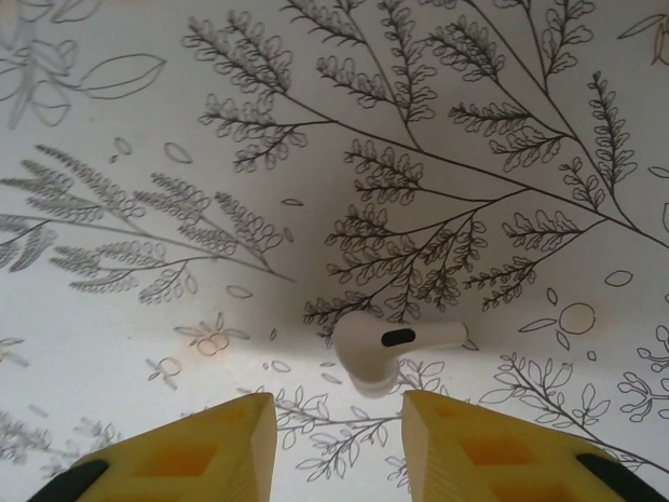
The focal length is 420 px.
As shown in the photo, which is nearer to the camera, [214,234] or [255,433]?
[255,433]

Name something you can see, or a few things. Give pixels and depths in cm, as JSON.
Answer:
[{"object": "small white earbud", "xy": [391, 348], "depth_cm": 10.6}]

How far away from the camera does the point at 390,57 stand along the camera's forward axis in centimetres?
9.2

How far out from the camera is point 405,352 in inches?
4.30

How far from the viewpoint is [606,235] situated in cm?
10.0

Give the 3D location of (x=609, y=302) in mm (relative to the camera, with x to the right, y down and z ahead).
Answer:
(69, 13, 105)

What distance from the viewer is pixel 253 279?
0.11m

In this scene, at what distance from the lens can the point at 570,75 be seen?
91 mm

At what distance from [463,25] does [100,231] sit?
3.87 inches

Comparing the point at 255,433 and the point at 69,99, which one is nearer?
the point at 255,433

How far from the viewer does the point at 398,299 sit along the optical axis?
10.7cm

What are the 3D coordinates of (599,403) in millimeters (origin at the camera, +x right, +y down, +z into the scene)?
(72, 41, 113)

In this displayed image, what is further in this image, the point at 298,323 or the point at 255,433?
the point at 298,323

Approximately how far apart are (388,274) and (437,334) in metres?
0.02

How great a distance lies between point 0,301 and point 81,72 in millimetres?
66

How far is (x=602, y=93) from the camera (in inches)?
3.62

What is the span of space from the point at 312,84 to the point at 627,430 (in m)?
0.12

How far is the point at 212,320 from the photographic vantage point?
111 mm
